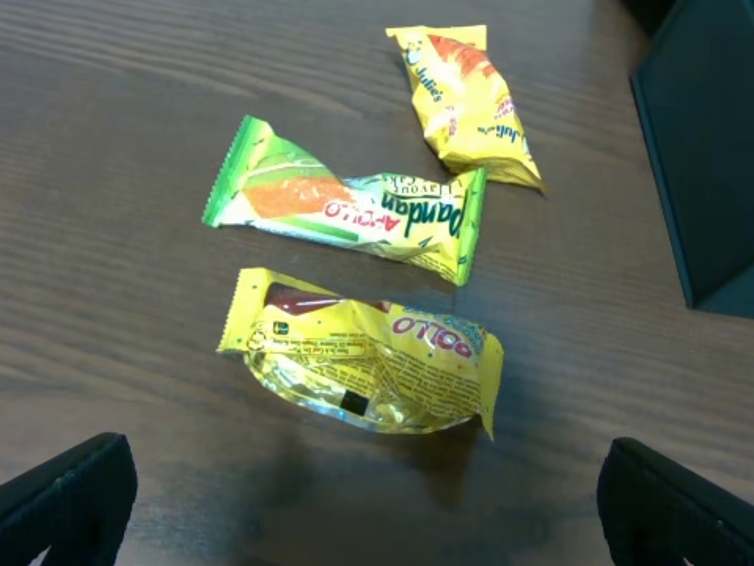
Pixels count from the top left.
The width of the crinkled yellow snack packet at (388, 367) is 4.7 centimetres.
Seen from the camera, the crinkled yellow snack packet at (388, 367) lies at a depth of 18.4 centimetres.
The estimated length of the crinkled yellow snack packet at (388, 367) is 10.3 centimetres.
